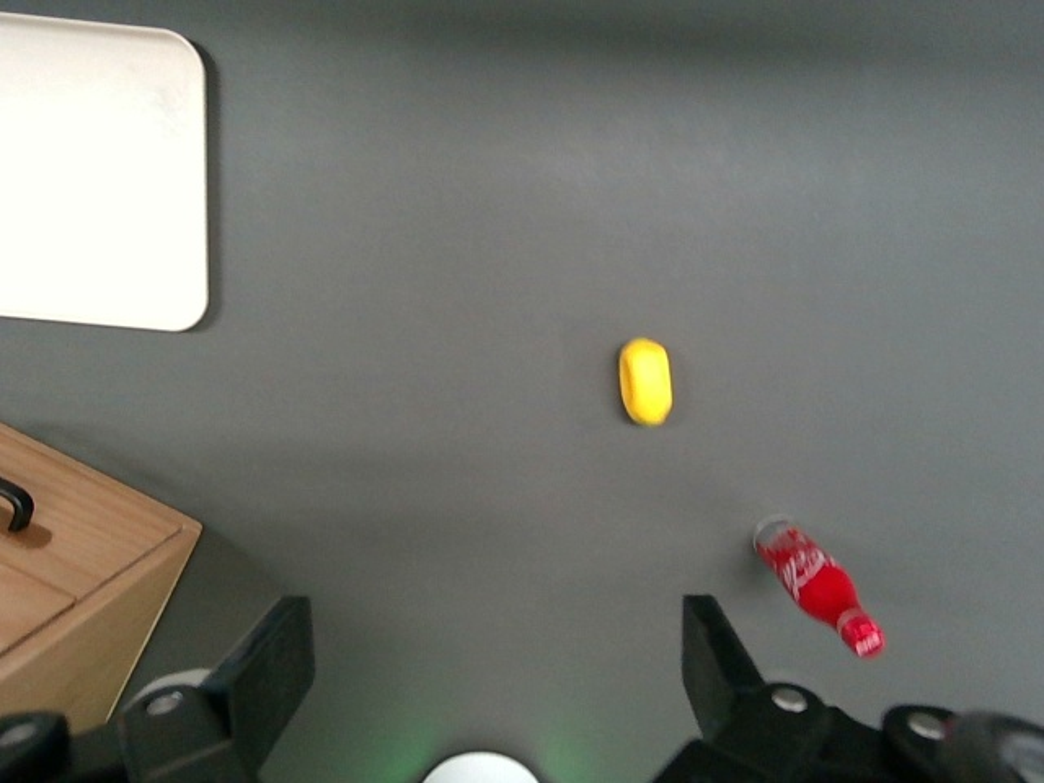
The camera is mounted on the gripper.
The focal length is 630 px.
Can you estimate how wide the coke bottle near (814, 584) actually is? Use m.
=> 0.052m
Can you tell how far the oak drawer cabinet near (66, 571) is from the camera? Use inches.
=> 19.6in
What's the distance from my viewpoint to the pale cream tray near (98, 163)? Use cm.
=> 57.6cm
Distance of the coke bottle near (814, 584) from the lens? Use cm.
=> 53.4cm
